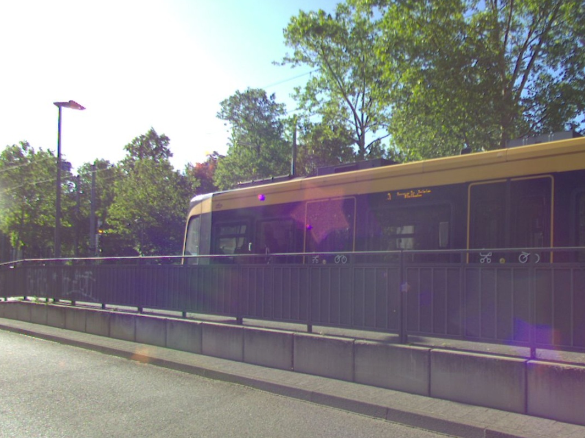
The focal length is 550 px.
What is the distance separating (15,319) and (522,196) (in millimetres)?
11868

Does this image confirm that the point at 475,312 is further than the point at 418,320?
No

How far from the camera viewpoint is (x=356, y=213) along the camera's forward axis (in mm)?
11141

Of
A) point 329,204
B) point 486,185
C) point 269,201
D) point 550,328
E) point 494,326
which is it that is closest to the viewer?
point 550,328

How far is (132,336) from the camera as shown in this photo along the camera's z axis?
31.4ft

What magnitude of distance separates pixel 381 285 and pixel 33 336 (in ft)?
27.6

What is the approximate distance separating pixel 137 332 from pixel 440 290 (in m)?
5.92

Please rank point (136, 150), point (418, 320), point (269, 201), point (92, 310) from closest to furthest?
point (418, 320) → point (92, 310) → point (269, 201) → point (136, 150)

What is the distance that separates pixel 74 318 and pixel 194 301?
159 inches

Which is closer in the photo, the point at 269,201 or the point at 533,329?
the point at 533,329

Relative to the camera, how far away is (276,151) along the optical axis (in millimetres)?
42072

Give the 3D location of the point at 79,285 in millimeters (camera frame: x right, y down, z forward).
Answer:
(-4266, 1325, 11625)

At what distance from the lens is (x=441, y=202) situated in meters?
9.50

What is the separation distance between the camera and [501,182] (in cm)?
875

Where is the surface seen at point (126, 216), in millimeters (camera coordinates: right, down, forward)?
(-14719, -147, 51589)

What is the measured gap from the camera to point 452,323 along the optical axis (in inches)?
202

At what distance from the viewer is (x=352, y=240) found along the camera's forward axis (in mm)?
11125

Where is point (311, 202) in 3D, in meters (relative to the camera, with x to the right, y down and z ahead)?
(0.44, -0.36, 12.16)

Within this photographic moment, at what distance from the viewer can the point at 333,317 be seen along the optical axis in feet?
20.8

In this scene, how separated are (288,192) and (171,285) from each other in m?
4.46

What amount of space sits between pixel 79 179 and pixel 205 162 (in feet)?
49.2

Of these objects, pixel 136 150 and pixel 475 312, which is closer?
pixel 475 312

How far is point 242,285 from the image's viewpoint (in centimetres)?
762
